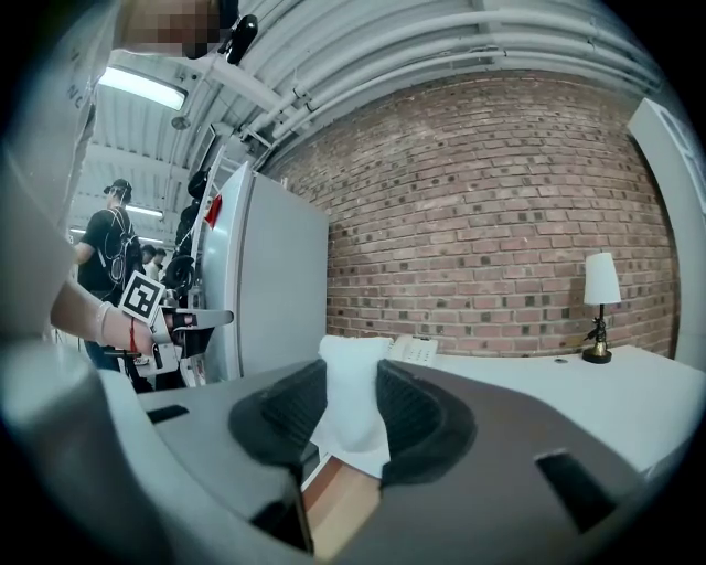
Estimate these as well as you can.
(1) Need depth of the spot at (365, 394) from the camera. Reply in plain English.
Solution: Measured from the camera, the spot at (365, 394) is 10.4 cm away.
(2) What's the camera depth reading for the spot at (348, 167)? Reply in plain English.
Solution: Relative to the camera, the spot at (348, 167) sits at a depth of 99.1 cm.
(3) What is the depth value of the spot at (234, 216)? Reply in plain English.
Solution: Looking through the camera, the spot at (234, 216) is about 48.5 cm away.
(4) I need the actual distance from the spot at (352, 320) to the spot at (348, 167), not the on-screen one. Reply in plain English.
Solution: distance from the spot at (352, 320) to the spot at (348, 167) is roughly 98.1 cm
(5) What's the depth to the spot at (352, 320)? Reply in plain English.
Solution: The camera is separated from the spot at (352, 320) by 89.3 cm.
